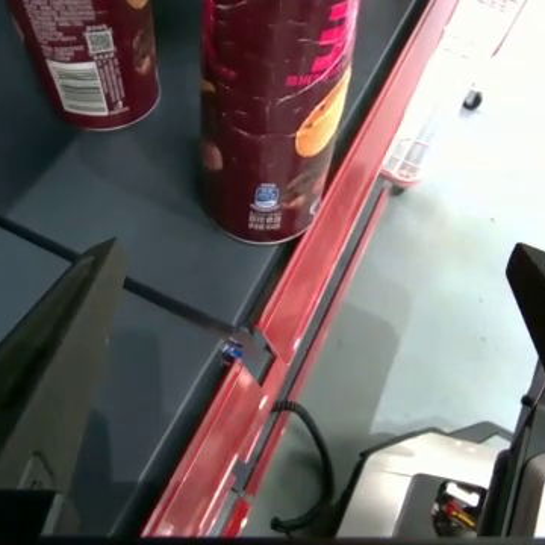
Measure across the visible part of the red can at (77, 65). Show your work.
Physical size ≈ 6.2 cm
Opposite edges: (35, 65), (155, 65)
Size in the image = 155 − 35 = 120 px
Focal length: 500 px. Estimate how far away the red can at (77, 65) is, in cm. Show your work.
Depth = focal length × physical size ÷ size in the image = 500 × 6.2 ÷ 120 = 25.8 cm
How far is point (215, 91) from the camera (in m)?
0.205
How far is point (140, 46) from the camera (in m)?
0.267
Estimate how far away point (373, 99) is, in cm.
33.7
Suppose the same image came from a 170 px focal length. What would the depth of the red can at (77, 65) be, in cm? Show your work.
Depth = focal length × physical size ÷ size in the image = 170 × 6.2 ÷ 120 = 8.8 cm
